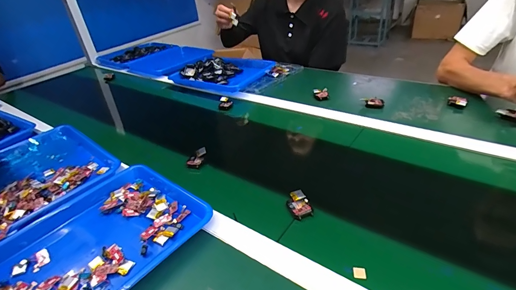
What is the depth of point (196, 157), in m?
0.66
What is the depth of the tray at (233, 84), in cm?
108.8
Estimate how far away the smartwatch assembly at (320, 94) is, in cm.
88.4
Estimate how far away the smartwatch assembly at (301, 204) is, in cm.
51.3
